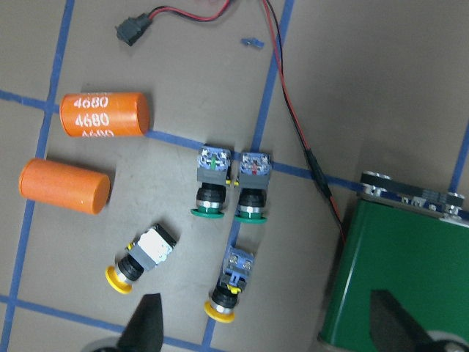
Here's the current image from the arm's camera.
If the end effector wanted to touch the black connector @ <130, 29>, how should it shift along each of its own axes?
Left by 13.0 cm, up by 19.4 cm and forward by 23.4 cm
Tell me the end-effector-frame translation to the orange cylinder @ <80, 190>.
Left by 17.8 cm, up by 2.1 cm and forward by 20.1 cm
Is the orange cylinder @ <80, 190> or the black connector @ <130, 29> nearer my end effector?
The orange cylinder
